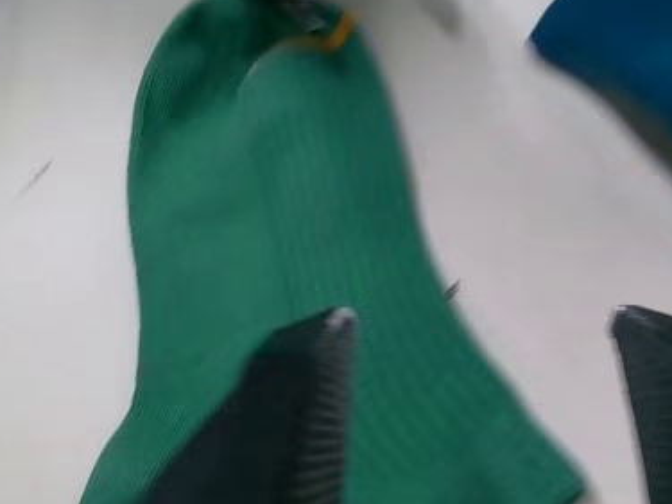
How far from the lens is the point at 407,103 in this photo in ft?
0.699

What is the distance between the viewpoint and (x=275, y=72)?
22.8 cm

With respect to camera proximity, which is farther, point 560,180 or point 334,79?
point 334,79

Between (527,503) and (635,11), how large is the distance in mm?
134

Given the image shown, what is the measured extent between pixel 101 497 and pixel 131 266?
7.4cm

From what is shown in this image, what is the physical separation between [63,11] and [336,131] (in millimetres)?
174

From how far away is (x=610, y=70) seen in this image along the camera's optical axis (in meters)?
0.179

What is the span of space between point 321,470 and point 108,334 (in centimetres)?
13.3

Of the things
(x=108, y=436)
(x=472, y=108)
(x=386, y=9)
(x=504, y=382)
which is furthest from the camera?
(x=386, y=9)

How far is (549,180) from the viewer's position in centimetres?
17.8

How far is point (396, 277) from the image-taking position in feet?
0.551

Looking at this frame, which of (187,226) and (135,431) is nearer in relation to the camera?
(135,431)

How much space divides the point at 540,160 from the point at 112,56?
177mm

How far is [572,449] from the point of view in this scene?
13.5 centimetres

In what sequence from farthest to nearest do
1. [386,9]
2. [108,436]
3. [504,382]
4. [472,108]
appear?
[386,9]
[472,108]
[108,436]
[504,382]

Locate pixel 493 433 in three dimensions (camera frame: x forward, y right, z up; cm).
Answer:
(13.6, 3.1, -3.6)

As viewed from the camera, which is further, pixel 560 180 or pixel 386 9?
pixel 386 9

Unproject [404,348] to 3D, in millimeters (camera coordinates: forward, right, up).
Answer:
(154, 15, -22)

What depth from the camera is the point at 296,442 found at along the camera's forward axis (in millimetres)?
67

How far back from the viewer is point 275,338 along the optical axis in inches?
3.36

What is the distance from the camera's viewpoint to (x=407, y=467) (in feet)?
0.449

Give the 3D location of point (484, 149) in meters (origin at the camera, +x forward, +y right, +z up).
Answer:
(0.192, 0.042, 0.028)

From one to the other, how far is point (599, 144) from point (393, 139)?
0.057 meters
